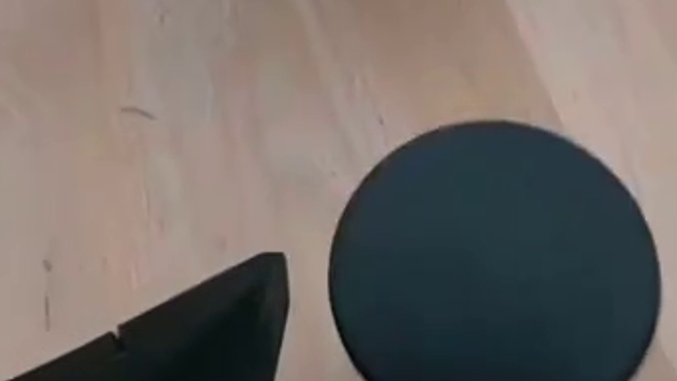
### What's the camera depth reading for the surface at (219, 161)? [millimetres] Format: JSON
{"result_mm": 213}

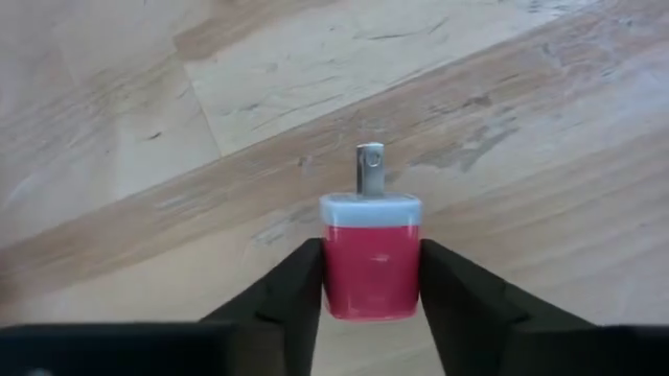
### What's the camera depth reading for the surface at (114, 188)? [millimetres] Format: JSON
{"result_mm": 137}

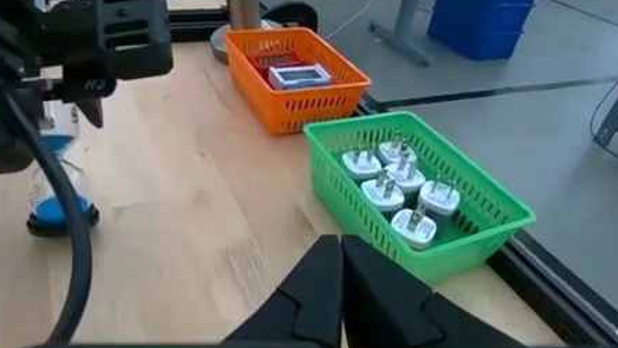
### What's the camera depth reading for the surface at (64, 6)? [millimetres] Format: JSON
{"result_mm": 244}

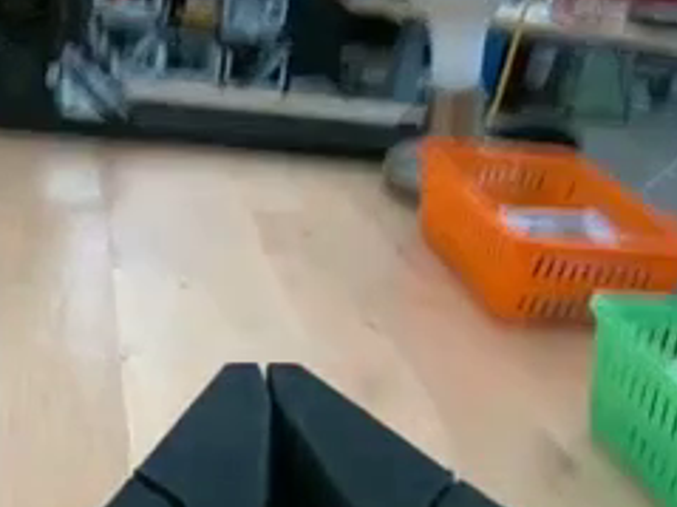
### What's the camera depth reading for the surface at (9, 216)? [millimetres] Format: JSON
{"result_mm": 520}

